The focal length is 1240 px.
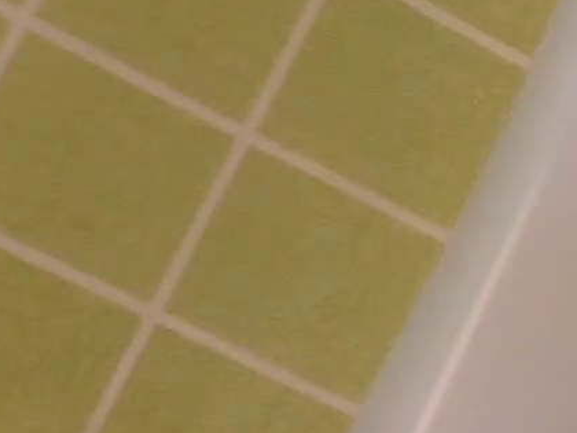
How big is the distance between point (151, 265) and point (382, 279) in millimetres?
46

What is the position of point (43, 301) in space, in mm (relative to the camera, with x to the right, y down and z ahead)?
(-47, 17, 247)

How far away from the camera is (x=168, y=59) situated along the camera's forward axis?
250 mm

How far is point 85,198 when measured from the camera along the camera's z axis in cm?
24.8

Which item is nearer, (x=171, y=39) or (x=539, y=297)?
(x=539, y=297)

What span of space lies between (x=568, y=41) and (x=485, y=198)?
0.054 ft

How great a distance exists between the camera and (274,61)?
25.0 cm

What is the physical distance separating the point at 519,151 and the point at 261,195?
138 mm

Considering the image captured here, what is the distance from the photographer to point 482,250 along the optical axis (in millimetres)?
111

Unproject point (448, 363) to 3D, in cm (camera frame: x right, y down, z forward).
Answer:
(1.4, 1.3, 10.8)

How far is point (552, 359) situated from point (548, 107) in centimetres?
2.3

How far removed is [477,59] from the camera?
0.823ft

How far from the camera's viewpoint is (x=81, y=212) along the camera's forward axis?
248 millimetres

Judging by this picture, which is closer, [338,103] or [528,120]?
[528,120]

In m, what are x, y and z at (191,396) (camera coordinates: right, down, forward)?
(-0.019, 0.036, 0.247)

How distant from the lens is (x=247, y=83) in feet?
0.82

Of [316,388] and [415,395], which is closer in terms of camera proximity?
[415,395]

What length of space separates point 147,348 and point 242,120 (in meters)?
0.05

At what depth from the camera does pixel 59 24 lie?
0.25m

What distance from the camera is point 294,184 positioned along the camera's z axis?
24.9 centimetres

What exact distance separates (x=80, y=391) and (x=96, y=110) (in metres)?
0.06
